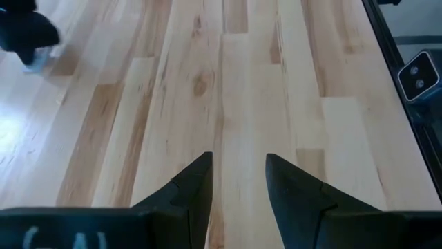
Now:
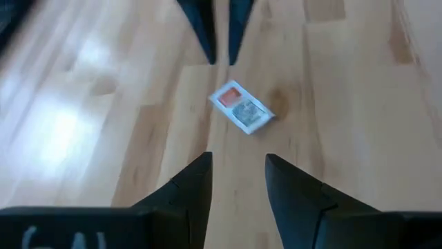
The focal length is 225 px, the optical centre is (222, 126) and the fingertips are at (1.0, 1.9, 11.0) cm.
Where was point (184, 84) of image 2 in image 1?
[134, 69]
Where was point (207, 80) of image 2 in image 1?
[151, 67]
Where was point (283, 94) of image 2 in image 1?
[203, 80]
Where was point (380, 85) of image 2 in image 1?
[261, 76]
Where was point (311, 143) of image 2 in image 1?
[217, 109]
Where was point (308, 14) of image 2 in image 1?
[225, 27]
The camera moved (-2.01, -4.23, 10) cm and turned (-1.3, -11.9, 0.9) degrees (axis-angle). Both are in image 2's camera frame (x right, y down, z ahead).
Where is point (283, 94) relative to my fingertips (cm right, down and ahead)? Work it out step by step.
Same point in image 1: (203, 80)
Lens distortion: small
With the camera's turn undone = (203, 80) rotated by (1.3, 11.9, -0.9) degrees = (249, 74)
Parallax in x = 249 - 283 = -34 px
Pixels from centre = 249 - 222 = 27 px
Depth = (focal length * move right - pixels from centre * move ahead) / parallax = (225 * (-2.01) - 27 * 10) / (-34) = (-452.25 - 270) / (-34) = -722.25 / (-34) = 21.2 cm
Right of the camera = (x - centre x) * depth / focal length = (283 - 222) * 21.2 / 225 = 5.7 cm
Down from the camera = (y - centre y) * depth / focal length = (94 - 126) * 21.2 / 225 = -3.0 cm
From the fingertips = (right, down, depth) - fingertips = (5.7, -3.0, 21.2) - (1.0, 1.9, 11.0) = (4.7, -4.9, 10.2) cm
Would closing now pinch that exact spot? no
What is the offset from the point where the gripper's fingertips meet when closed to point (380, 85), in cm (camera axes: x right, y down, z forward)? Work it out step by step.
Same point in image 1: (261, 76)
Lens distortion: small
With the camera's turn undone = (261, 76) rotated by (1.3, 11.9, -0.9) degrees = (311, 66)
Parallax in x = 311 - 380 = -69 px
Pixels from centre = 311 - 222 = 89 px
Depth = (focal length * move right - pixels from centre * move ahead) / parallax = (225 * (-2.01) - 89 * 10) / (-69) = (-452.25 - 890) / (-69) = -1342.25 / (-69) = 19.5 cm
Right of the camera: about 13.9 cm
Down from the camera: about -3.6 cm
From the fingertips = (right, down, depth) - fingertips = (13.9, -3.6, 19.5) - (1.0, 1.9, 11.0) = (12.9, -5.5, 8.5) cm
Would closing now pinch that exact spot? no
